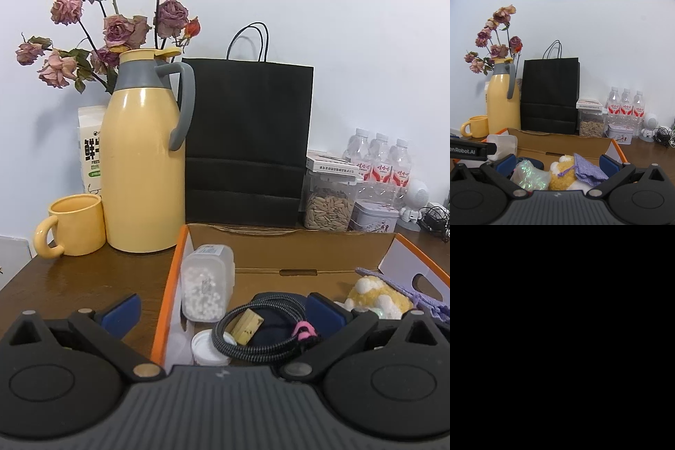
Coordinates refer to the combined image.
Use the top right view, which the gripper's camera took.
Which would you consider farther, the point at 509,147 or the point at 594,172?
the point at 509,147

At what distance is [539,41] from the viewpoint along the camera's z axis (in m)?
0.608

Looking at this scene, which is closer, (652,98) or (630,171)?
(630,171)

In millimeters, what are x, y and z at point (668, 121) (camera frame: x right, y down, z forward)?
(591, 32, 532)

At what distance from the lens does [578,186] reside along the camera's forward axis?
17.1 cm

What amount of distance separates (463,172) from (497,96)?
1.349 feet

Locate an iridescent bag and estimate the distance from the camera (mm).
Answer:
[530, 176], 158 mm

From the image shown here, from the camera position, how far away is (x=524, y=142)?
385mm

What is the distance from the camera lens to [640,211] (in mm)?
35

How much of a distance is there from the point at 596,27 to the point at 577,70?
0.304 m

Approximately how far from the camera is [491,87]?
426 millimetres

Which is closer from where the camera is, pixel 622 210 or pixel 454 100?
pixel 622 210

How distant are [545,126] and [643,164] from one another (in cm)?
41.7

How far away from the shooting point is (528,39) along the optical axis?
24.26 inches

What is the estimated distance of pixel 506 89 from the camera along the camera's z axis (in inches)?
16.87

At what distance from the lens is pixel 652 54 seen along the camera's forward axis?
498 millimetres

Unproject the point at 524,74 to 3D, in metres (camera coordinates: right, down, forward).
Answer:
(-0.172, -0.175, 0.551)

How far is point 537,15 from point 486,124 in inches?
25.27

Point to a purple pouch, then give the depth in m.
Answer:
(588, 170), 0.181 m
